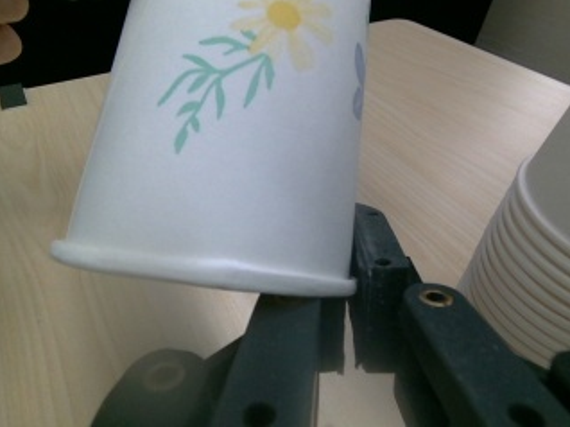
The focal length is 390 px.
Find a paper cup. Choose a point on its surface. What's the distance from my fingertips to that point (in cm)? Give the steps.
Where the fingertips would meet: at (334, 234), depth ≈ 11.2 cm
Paper cup: at (215, 200), depth ≈ 6.6 cm
Forward = object depth - fingertip depth = 6.6 - 11.2 = -4.6 cm
Right of the fingertips ≈ -2.4 cm
Down from the fingertips ≈ -0.8 cm
Straight-line distance = √(forward² + right² + down²) = √((-4.6)² + (-2.4)² + (-0.8)²) = 5.2 cm
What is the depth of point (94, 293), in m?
0.213
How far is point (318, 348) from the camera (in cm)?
6.2
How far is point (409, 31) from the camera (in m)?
0.551
